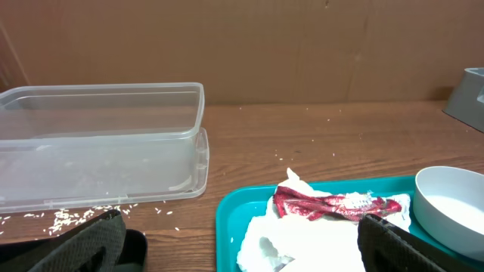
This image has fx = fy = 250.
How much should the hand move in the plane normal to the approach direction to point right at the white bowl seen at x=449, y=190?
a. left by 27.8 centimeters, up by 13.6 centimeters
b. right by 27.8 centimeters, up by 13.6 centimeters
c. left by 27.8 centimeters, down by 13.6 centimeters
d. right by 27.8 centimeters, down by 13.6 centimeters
d. right by 27.8 centimeters, down by 13.6 centimeters
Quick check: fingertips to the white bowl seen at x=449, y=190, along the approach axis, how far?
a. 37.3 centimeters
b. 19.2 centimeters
b. 19.2 centimeters
